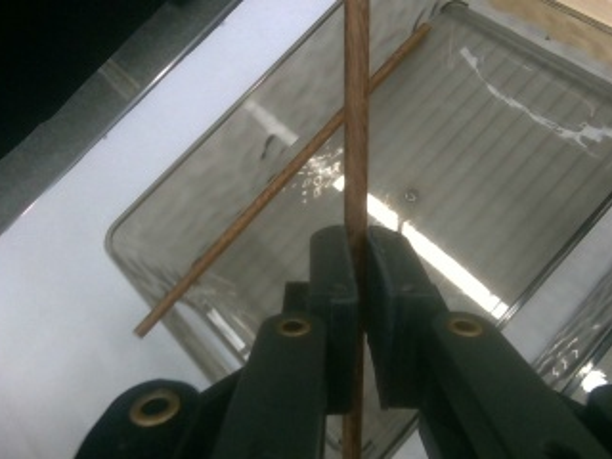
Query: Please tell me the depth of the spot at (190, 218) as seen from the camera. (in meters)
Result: It's 0.234 m away.
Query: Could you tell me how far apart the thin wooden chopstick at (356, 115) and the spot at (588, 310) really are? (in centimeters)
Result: Just about 17.2 cm.
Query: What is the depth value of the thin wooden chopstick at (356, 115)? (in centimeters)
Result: It's about 8.7 cm away.
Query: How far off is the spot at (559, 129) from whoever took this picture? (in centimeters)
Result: Roughly 23.1 cm from the viewpoint.
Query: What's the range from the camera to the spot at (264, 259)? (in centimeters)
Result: About 25.3 cm from the camera.
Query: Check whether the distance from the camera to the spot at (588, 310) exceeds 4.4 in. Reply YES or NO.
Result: YES
